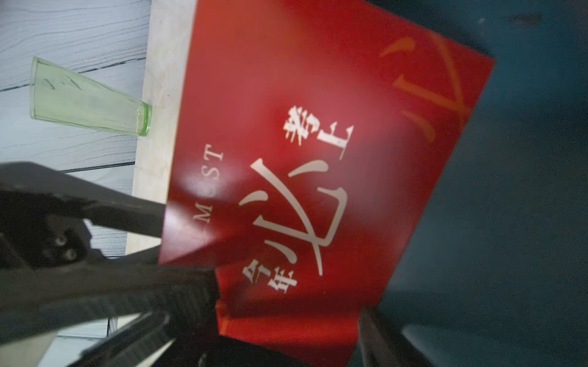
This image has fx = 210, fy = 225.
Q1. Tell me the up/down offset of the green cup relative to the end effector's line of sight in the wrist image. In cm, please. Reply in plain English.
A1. Shift 6.5 centimeters up to line up.

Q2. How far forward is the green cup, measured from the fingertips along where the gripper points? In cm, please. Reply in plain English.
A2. 25.7 centimeters in the pointing direction.

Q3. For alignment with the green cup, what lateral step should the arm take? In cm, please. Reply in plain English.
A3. It's 32.2 centimeters left.

